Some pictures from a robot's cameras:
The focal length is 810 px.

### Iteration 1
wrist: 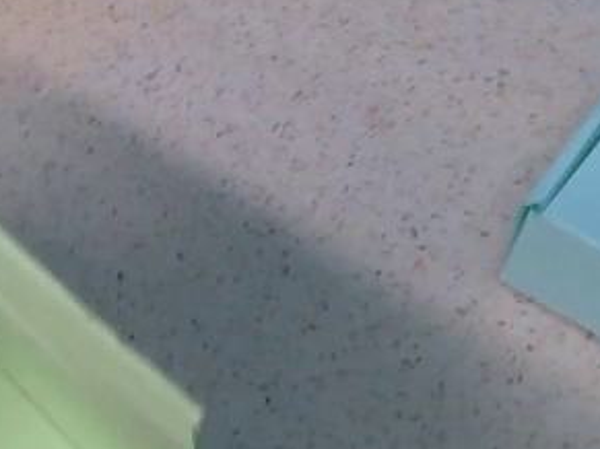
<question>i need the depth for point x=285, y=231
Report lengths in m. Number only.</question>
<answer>0.347</answer>

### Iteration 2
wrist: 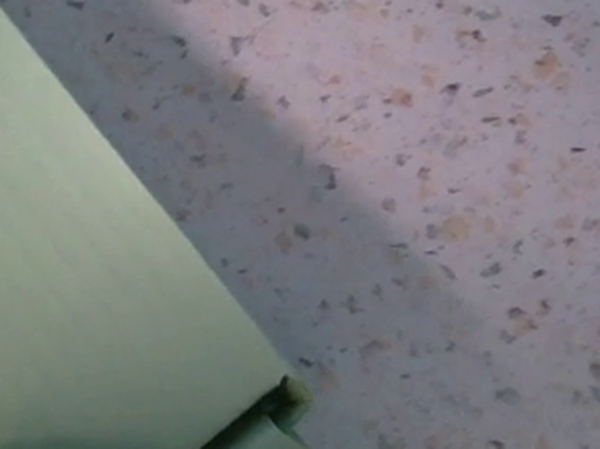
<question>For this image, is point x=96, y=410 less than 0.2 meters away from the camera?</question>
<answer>yes</answer>
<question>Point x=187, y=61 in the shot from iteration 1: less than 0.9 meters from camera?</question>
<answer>yes</answer>
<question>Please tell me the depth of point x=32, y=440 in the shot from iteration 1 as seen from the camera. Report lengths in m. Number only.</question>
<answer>0.290</answer>
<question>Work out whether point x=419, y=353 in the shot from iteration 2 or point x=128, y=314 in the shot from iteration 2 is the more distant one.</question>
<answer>point x=419, y=353 in the shot from iteration 2</answer>
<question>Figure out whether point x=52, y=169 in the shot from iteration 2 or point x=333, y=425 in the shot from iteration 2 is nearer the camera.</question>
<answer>point x=52, y=169 in the shot from iteration 2</answer>
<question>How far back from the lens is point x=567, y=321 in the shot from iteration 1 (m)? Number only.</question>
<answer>0.324</answer>
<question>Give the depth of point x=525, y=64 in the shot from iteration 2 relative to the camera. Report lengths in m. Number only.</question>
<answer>0.148</answer>
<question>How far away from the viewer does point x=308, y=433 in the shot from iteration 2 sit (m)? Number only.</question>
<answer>0.134</answer>
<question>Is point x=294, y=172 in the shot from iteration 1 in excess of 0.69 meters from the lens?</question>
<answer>no</answer>
